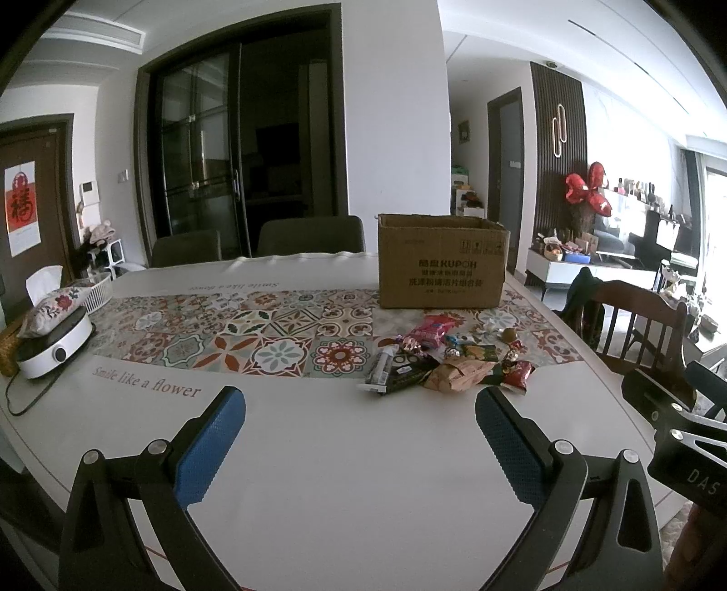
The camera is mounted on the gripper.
(1) Now determine: pixel 285,167 or the table seen at 318,455, which is farther from the camera? Tell me briefly.
Solution: It would be pixel 285,167.
(2) Say the depth of pixel 542,242. (Unit: cm) Tell me briefly.
Solution: About 206.5 centimetres.
(3) camera to pixel 440,342 distance pls
(Unit: cm) Tell me briefly.
Solution: Its depth is about 40.3 centimetres.
(4) Give me the depth of pixel 415,255. (Unit: cm) Tell me briefly.
Solution: Maybe 45.4 centimetres.
(5) How far is pixel 367,453 from where the picture was taken, in cm? Tell me briefly.
Solution: It's about 24.1 centimetres away.
(6) How far into the scene is pixel 538,276, counting from the camera, in cm? Tell me briefly.
Solution: About 213.9 centimetres from the camera.
(7) Taking 70 centimetres as the threshold, is pixel 331,167 beyond it from the camera? Write 1 for yes and 0 for no.
Solution: 1
